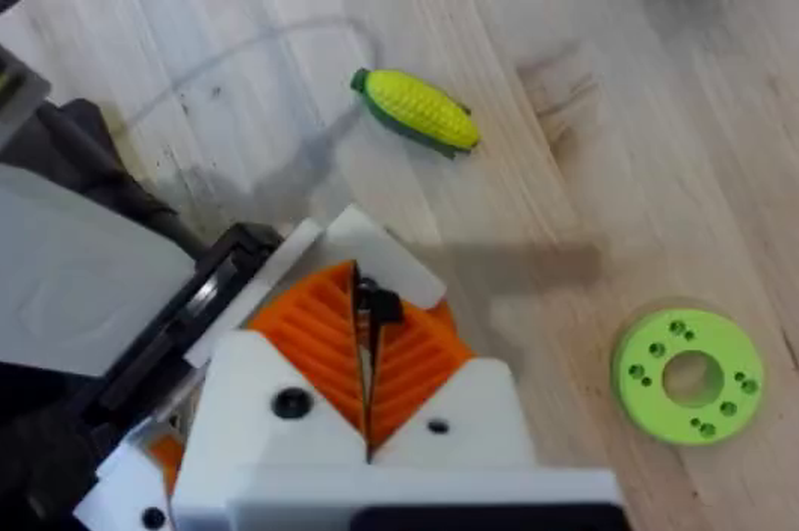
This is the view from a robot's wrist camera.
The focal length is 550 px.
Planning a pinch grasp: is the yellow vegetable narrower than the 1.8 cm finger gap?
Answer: no
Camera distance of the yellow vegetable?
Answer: about 36.0 cm
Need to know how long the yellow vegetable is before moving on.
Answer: about 9.2 cm
